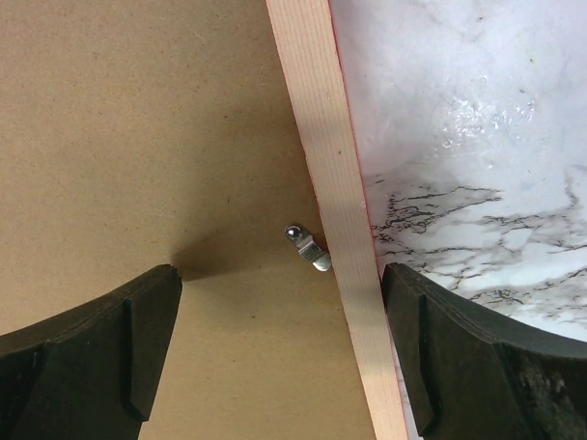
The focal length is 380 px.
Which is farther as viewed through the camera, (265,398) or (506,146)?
(265,398)

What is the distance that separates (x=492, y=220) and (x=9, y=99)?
0.18m

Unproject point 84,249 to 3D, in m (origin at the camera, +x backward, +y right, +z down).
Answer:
(-0.153, -0.085, 0.012)

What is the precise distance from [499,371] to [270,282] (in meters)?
0.10

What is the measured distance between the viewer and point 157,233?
148 millimetres

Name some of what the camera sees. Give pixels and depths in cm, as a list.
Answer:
- clip [308, 247]: 14.4 cm
- rail [322, 136]: 11.6 cm

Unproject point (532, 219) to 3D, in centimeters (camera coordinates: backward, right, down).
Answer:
(-13.9, 8.9, 0.0)

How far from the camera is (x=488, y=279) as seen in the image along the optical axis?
15.4 cm

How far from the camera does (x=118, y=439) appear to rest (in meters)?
0.10

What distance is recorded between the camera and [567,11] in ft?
0.35

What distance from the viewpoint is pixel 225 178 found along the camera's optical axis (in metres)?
0.14

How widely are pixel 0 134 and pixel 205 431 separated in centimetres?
17.5

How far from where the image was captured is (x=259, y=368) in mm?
179

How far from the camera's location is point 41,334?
0.08 metres

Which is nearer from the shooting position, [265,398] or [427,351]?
[427,351]

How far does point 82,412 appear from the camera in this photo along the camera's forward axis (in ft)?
0.27

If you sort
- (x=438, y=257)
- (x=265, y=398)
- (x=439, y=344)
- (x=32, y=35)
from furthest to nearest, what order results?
(x=265, y=398) > (x=438, y=257) > (x=32, y=35) > (x=439, y=344)
